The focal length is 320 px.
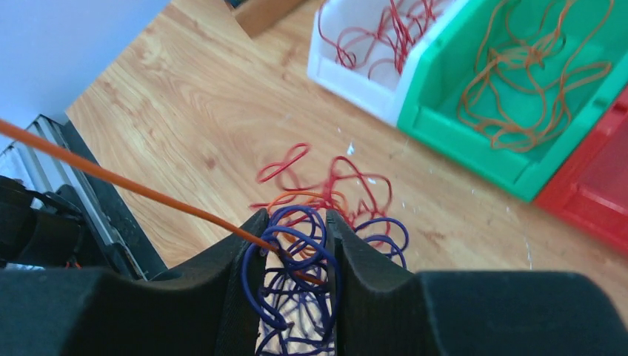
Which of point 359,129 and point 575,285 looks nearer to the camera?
point 575,285

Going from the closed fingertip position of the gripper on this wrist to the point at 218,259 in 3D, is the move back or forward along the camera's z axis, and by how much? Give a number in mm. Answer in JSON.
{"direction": "back", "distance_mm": 62}

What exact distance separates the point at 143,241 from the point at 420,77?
1.186 feet

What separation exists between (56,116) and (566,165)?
75.6cm

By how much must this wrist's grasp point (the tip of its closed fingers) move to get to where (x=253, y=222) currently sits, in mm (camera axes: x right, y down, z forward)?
(-16, -2, -26)

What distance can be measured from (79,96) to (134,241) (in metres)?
0.329

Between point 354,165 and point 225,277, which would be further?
point 354,165

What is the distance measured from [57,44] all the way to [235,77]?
35.3 cm

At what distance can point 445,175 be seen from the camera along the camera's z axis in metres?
0.286

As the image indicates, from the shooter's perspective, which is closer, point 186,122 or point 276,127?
point 276,127

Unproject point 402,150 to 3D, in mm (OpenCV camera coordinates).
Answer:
(89, -25, 309)

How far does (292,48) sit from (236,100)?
0.100m

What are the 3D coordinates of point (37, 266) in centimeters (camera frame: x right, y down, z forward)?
(-31.5, 10.4, 36.2)

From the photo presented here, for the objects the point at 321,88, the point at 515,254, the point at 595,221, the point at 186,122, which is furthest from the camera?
the point at 186,122

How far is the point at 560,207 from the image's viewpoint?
0.214m

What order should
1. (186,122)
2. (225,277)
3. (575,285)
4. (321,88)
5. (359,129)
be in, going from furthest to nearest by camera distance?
(186,122), (321,88), (359,129), (225,277), (575,285)

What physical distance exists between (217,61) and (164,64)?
106 millimetres

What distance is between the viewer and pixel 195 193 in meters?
0.378

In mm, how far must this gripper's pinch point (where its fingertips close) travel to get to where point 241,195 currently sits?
217

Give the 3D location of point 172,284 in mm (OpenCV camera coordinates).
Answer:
(-25, 20, 58)

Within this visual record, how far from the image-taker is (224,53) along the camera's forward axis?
1.511 feet

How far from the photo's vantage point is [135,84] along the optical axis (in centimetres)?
50.9

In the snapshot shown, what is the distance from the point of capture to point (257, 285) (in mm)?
108

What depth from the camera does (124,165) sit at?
442mm

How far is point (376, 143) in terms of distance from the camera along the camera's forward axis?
0.322 meters

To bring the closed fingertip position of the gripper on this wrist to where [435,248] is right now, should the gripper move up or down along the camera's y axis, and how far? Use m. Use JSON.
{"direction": "down", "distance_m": 0.040}

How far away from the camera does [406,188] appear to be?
29.4 centimetres
